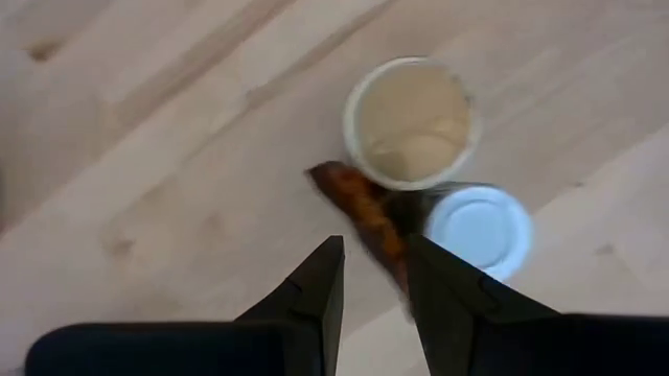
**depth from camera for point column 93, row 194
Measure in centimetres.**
27.7 centimetres.

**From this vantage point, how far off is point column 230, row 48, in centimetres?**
26.4 centimetres.

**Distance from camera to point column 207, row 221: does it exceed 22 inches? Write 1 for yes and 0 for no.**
0

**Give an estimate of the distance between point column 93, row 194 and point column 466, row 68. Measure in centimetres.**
31.4 centimetres.

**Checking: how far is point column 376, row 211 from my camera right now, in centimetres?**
14.5 centimetres.

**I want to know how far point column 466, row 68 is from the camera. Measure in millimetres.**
249 millimetres.

